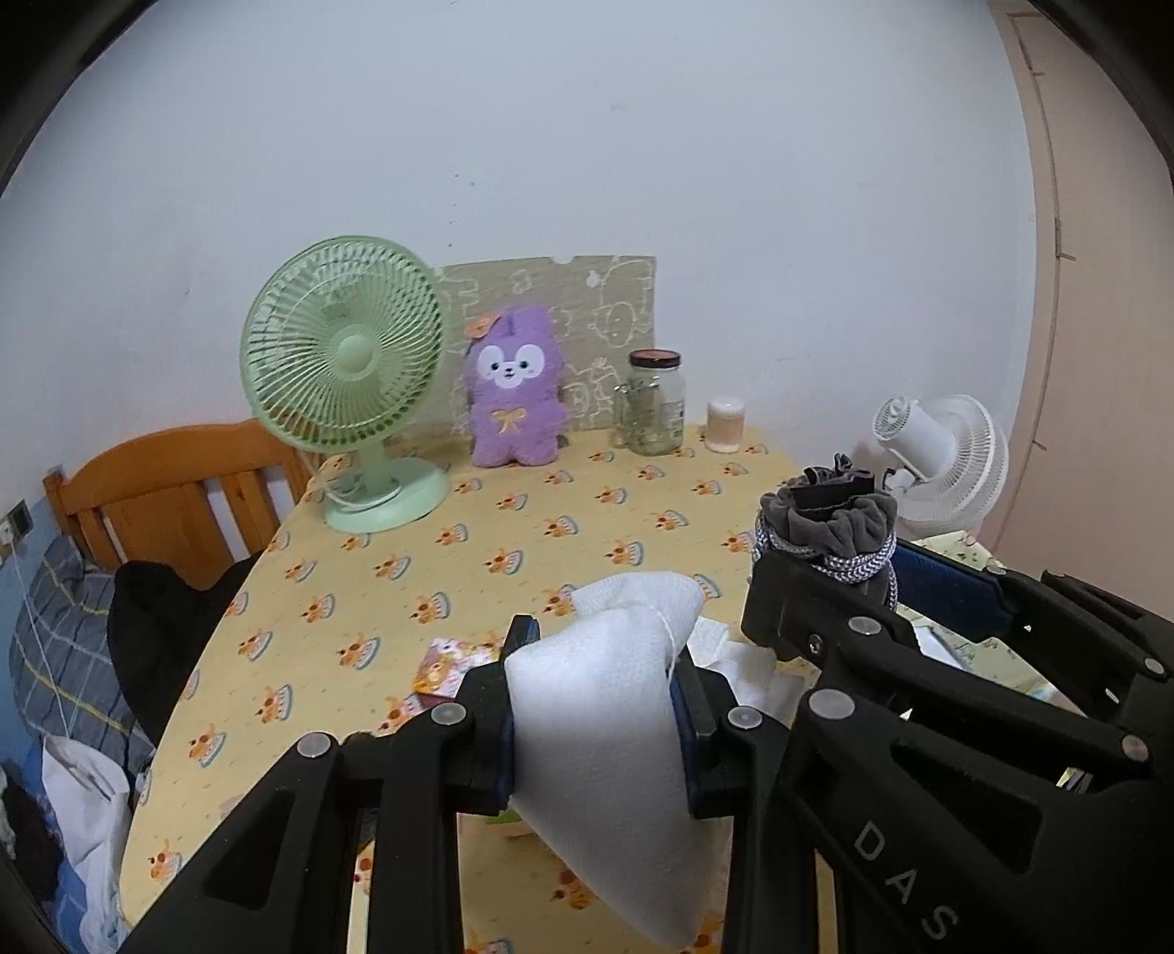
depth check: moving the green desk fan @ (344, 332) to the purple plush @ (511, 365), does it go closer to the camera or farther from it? farther
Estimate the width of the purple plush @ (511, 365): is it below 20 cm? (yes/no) Yes
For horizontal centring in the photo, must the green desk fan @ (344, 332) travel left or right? right
